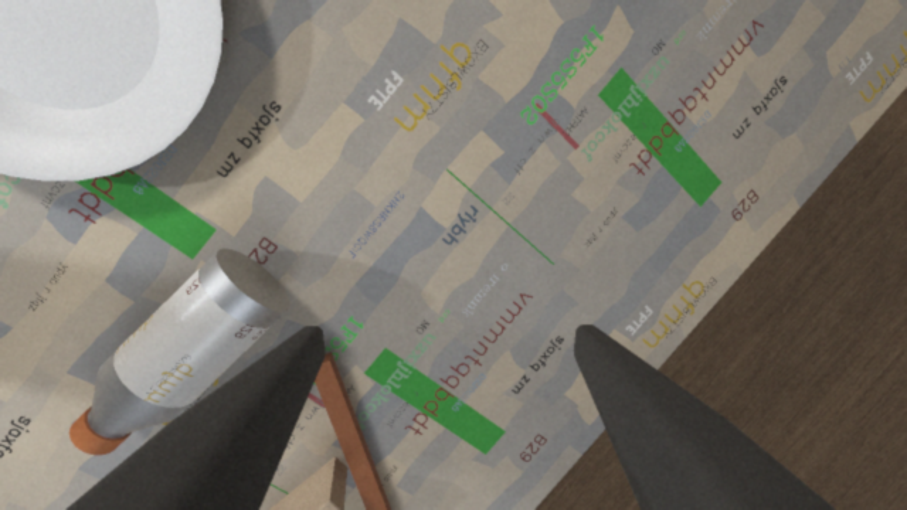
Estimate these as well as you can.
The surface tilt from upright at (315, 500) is 1 deg.
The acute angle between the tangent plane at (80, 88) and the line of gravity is 90 deg.
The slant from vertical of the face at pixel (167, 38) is 67 deg.
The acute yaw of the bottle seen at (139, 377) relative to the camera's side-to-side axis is 43 deg.
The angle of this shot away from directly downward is 16 deg.
